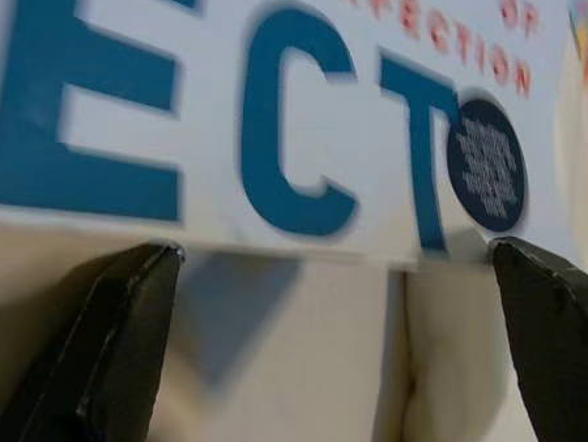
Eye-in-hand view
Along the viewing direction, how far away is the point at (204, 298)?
Maybe 11.5 centimetres.
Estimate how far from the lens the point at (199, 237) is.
8.6 centimetres.
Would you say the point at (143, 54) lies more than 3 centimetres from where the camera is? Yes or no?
yes
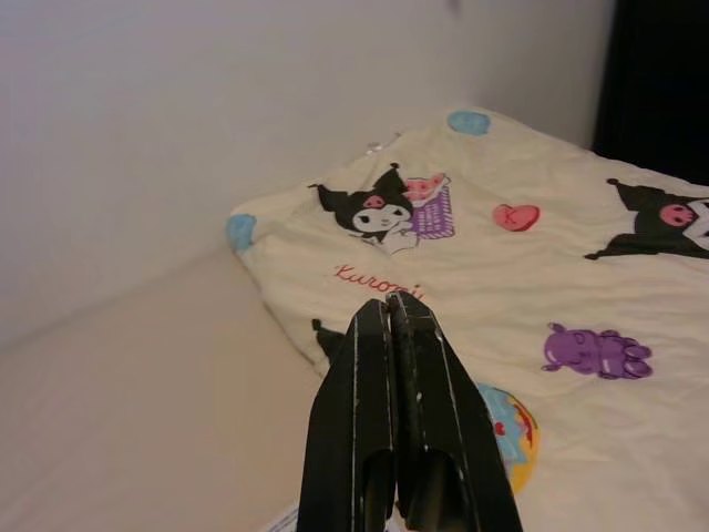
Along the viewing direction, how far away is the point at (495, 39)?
Maybe 97.5 centimetres.
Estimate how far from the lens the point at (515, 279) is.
63.5 centimetres.
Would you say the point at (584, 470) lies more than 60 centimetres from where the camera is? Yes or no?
no
